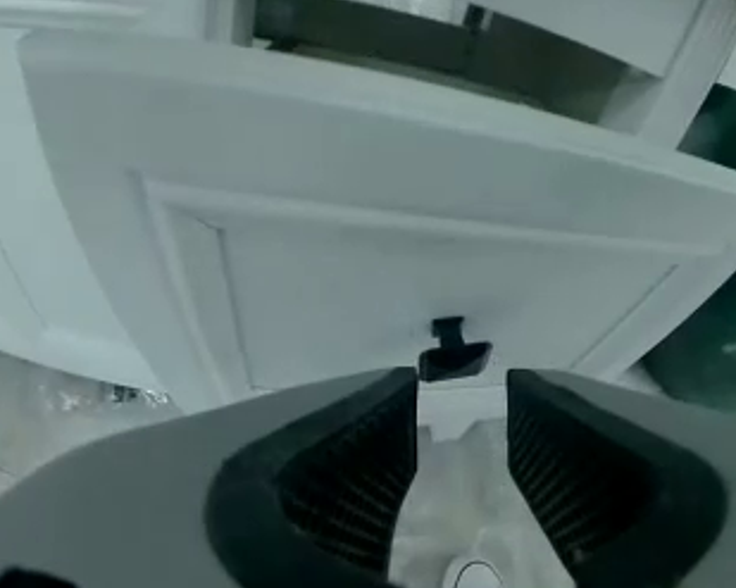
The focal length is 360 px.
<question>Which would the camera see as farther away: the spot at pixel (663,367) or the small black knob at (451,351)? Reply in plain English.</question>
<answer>The spot at pixel (663,367) is deeper.</answer>
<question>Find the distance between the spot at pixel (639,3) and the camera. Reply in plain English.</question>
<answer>12.3 cm or so.</answer>
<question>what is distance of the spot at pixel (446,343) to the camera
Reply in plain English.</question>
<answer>About 15.3 cm.</answer>
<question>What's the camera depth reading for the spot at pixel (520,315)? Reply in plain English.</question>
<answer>I'd estimate 15.3 cm.</answer>
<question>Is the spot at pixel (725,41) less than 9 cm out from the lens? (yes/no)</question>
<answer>No.</answer>
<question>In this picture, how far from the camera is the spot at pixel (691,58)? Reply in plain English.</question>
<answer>About 14.3 cm from the camera.</answer>
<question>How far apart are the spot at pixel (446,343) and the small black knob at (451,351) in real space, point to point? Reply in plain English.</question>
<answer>~0.4 cm</answer>
